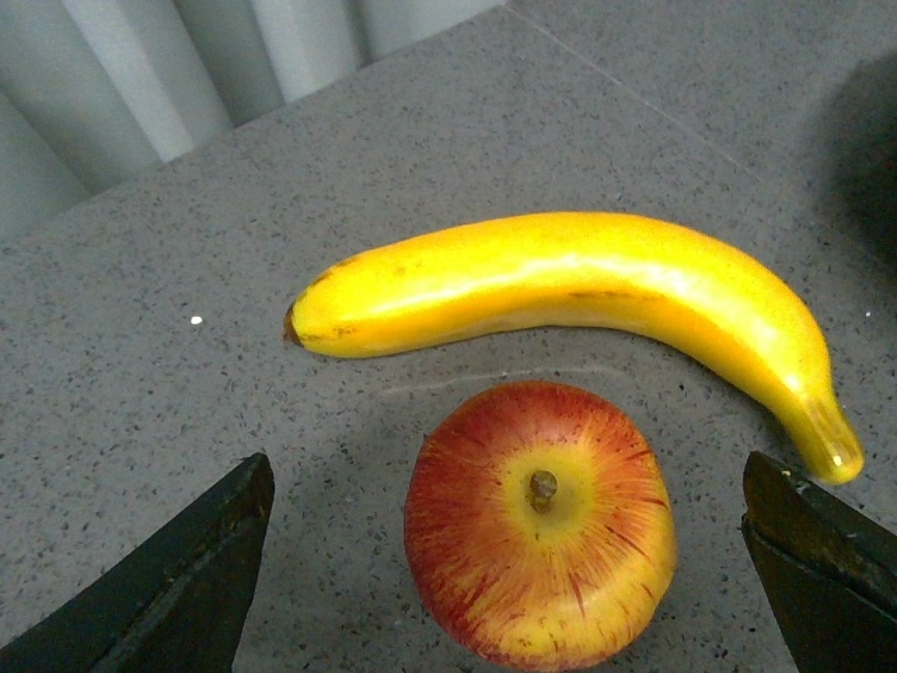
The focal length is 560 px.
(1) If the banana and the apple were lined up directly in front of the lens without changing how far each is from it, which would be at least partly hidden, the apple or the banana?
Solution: The banana
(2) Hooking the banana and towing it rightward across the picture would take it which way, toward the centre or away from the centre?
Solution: Away from the centre
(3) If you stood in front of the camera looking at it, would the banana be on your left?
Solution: Yes
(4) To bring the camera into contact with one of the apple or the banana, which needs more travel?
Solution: The banana
